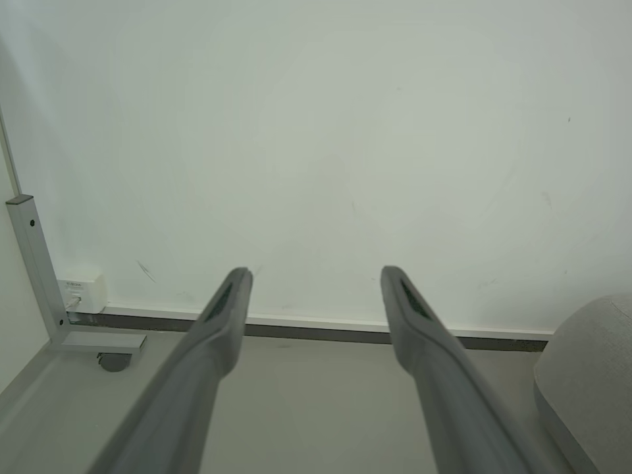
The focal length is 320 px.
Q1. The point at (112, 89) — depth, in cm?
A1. Roughly 58.2 cm

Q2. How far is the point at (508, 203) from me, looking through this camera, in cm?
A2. Roughly 70.1 cm

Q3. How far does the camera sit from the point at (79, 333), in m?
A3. Roughly 0.651 m

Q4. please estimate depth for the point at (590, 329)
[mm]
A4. Roughly 540 mm

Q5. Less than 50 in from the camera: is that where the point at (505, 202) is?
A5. Yes

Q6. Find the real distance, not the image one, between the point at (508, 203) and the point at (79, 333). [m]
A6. Roughly 0.968 m

